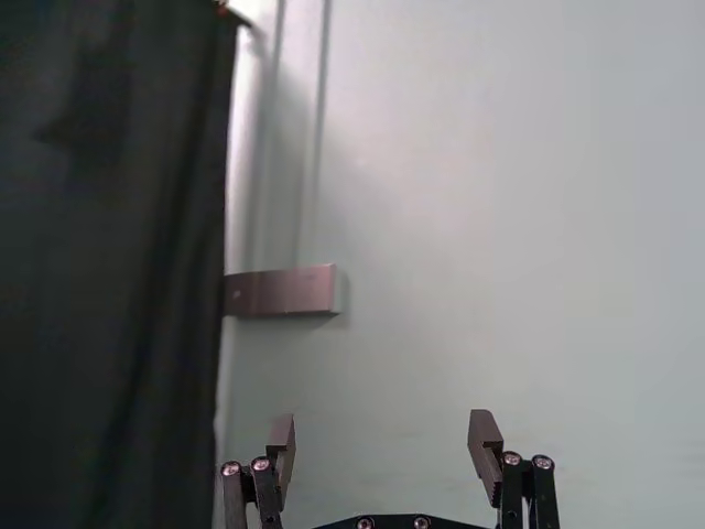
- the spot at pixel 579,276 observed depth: 0.62 meters
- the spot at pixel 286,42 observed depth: 0.99 meters
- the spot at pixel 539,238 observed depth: 0.65 meters
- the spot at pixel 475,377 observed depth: 0.66 meters
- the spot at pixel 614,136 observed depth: 0.63 meters
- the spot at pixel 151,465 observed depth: 0.78 meters
